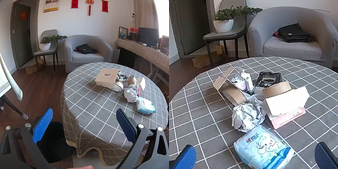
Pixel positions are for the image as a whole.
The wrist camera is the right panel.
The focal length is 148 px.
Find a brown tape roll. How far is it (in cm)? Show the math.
Pixel: (276, 87)
Edge pixels: (262, 94), (289, 85)
Span in the image = √((289 − 262)² + (94 − 85)²) = 28 px
Real span ≈ 5.4 cm
Depth = focal length × real span ÷ span in the image = 148 × 5.4 ÷ 28 = 28.5 cm
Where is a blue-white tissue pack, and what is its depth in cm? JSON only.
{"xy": [264, 153], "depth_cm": 18.4}
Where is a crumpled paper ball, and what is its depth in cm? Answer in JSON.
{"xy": [247, 116], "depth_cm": 23.1}
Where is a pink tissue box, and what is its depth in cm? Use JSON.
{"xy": [285, 105], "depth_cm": 22.8}
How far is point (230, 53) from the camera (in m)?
1.908
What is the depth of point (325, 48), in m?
0.988
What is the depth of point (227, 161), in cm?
20.0
